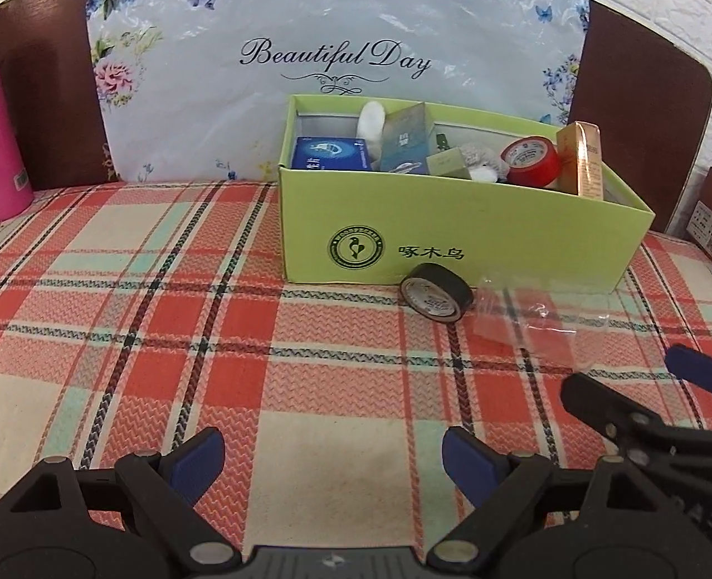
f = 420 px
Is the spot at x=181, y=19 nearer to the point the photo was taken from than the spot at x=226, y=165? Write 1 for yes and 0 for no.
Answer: 1
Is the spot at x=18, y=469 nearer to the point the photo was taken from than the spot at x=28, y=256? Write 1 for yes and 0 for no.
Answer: 1
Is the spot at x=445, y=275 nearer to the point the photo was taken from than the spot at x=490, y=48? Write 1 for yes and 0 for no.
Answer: 1
